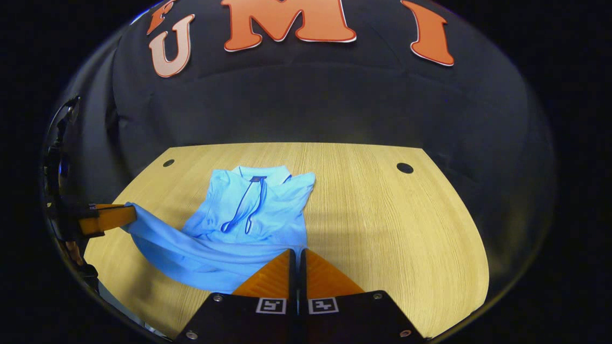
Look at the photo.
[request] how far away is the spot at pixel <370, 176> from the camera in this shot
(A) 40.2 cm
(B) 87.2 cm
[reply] (A) 40.2 cm
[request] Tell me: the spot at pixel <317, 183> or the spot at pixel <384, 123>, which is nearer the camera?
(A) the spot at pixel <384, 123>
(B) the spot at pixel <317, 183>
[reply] (B) the spot at pixel <317, 183>
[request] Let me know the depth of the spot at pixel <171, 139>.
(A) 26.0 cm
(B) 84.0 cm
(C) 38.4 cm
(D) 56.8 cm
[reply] (D) 56.8 cm
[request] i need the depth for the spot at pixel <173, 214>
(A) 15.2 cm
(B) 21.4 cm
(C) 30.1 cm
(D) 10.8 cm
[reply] (C) 30.1 cm
